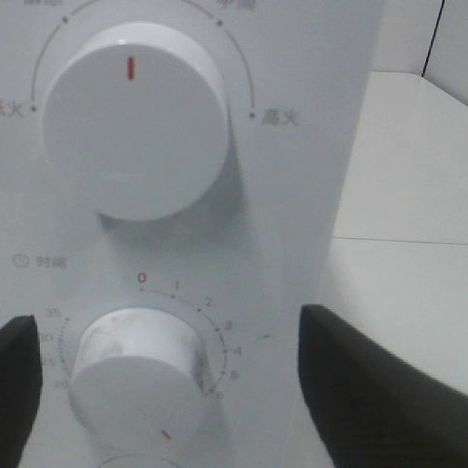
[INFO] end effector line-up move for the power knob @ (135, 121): 0.2 inches left, then 2.2 inches up
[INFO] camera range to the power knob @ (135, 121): 3.6 inches
